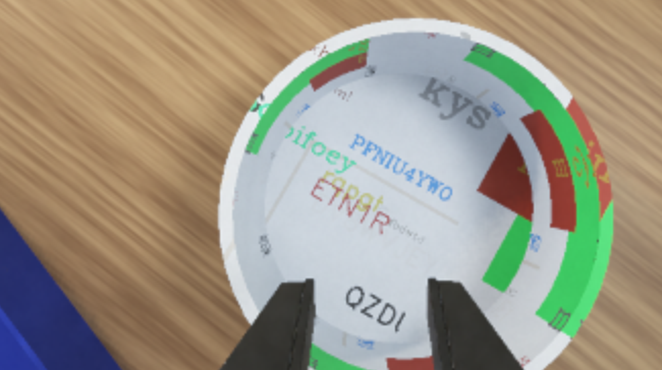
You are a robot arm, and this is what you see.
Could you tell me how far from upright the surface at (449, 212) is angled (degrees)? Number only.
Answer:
90
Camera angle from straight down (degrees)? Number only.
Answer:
1
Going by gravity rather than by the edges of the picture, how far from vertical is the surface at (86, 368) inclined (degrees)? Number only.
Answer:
0
